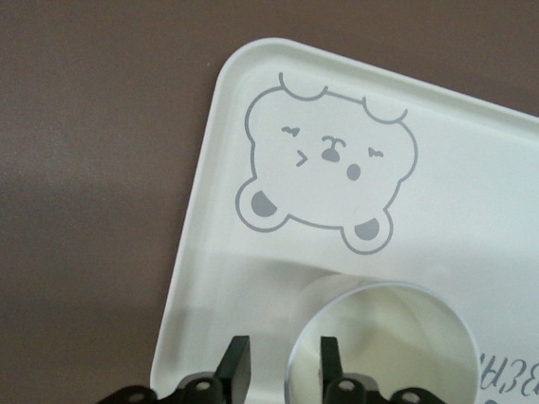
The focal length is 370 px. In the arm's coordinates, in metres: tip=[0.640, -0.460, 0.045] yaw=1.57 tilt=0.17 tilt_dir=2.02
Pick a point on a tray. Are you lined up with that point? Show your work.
Tray: at (343, 165)
Going straight down, the gripper lands at: (283, 370)
Error right in the picture: about 0.041 m
Error up in the picture: about 0.100 m
Picture right, in the arm's axes = (cos(yaw), sin(yaw)) = (cos(1.57), sin(1.57)) = (0.001, 1.000)
Picture up, in the arm's axes = (-sin(yaw), cos(yaw)) = (-1.000, 0.001)
Move = error right * picture right + error up * picture up = 0.041 * (0.001, 1.000) + 0.100 * (-1.000, 0.001) = (-0.100, 0.041) m
Goal = tip + move = (0.640, -0.460) + (-0.100, 0.041) = (0.540, -0.419) m
Distance to move = sqrt((-0.100)^2 + 0.041^2) = 0.108 m
Lined up (within 0.02 m)? 0.108 >= 0.02, so no
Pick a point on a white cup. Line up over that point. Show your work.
White cup: at (401, 337)
Going straight down, the gripper lands at: (283, 370)
Error right in the picture: about 0.070 m
Error up in the picture: about 0.001 m
Picture right, in the arm's axes = (cos(yaw), sin(yaw)) = (cos(1.57), sin(1.57)) = (0.001, 1.000)
Picture up, in the arm's axes = (-sin(yaw), cos(yaw)) = (-1.000, 0.001)
Move = error right * picture right + error up * picture up = 0.070 * (0.001, 1.000) + 0.001 * (-1.000, 0.001) = (-0.001, 0.070) m
Goal = tip + move = (0.640, -0.460) + (-0.001, 0.070) = (0.639, -0.390) m
Distance to move = sqrt((-0.001)^2 + 0.070^2) = 0.070 m
Already lined up (within 0.02 m)? 0.070 >= 0.02, so no
